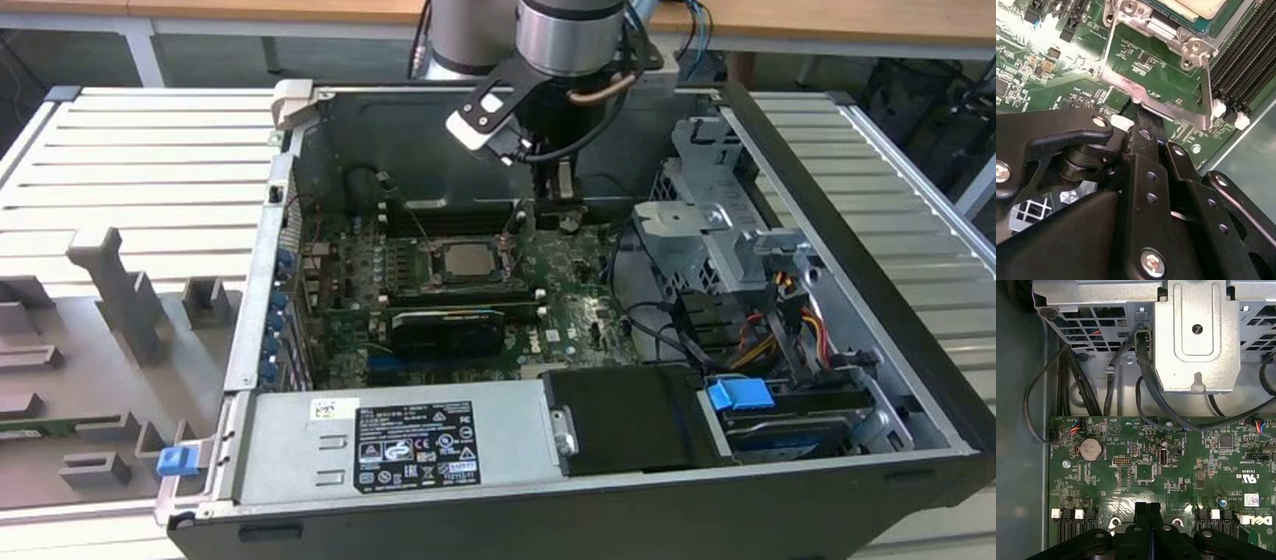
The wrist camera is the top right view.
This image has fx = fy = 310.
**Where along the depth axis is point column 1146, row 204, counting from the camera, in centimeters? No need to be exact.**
Point column 1146, row 204 sits about 8 cm away.

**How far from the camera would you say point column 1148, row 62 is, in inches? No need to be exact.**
8 in or so.

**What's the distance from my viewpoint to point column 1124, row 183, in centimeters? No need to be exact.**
9 cm, roughly.

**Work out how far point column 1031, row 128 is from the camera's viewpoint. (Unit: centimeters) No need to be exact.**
9 cm, roughly.

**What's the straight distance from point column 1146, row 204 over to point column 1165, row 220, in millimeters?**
Around 6 mm, point to point.

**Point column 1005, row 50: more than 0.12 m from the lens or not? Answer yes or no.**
Yes.

